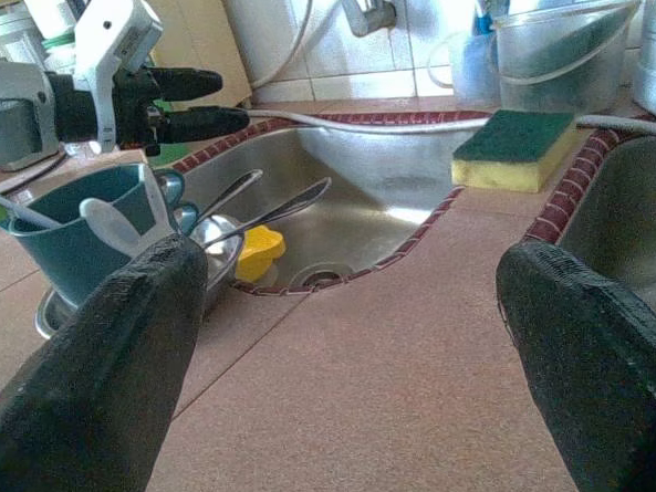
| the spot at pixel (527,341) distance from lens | 3.4 in |
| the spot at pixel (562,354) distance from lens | 2.9 in |
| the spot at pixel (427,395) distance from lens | 7.8 in |
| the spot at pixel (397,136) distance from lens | 21.4 in |
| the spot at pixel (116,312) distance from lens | 2.6 in |
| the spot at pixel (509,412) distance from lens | 7.1 in |
